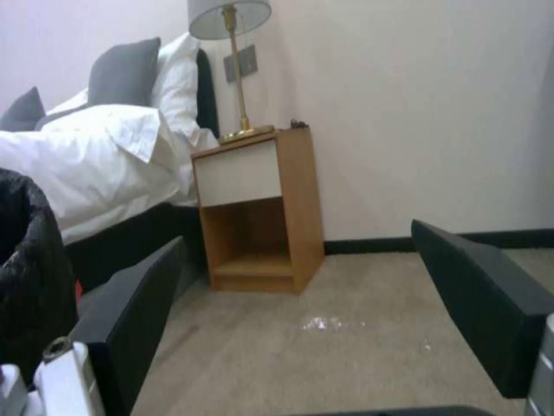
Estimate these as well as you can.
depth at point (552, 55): 33.5 inches
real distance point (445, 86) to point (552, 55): 10.9 inches
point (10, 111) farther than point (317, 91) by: 14.0 inches
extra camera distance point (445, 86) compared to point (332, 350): 10.6 inches
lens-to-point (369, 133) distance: 44.3 inches
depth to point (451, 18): 37.2 inches
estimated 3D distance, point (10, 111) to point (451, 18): 84.2 inches
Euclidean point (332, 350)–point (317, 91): 31.2 inches
